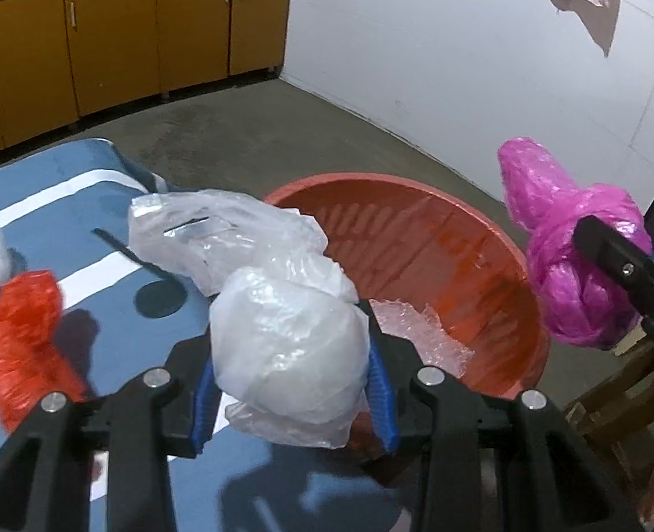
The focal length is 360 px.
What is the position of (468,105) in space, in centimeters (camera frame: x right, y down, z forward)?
(56.7, -60.4, 120.4)

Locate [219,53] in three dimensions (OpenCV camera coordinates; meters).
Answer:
(-0.524, -1.055, 1.482)

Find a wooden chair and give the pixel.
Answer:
[643,403]

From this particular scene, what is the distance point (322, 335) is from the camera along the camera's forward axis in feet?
0.290

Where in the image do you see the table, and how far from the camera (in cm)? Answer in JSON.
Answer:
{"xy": [23, 215], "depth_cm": 24.3}

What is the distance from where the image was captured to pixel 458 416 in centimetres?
6.8

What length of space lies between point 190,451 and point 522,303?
313 millimetres

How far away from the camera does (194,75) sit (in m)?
1.475

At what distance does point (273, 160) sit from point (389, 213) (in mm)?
974

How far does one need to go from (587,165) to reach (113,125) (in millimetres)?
1945

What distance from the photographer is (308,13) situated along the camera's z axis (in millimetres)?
1491

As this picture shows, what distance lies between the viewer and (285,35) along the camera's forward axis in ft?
5.472

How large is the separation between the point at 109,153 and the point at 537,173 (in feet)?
1.388

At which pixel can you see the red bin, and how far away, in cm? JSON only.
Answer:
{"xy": [416, 221], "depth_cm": 39.3}

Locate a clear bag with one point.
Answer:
[208,233]

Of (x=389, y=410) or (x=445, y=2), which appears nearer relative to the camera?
(x=389, y=410)

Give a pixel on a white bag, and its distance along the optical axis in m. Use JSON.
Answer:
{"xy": [291, 355], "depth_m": 0.087}

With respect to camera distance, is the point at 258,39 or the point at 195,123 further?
the point at 258,39

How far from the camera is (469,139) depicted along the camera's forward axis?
4.190ft

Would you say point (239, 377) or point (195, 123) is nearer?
point (239, 377)

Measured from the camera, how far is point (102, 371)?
17.8 centimetres

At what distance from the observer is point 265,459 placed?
167mm
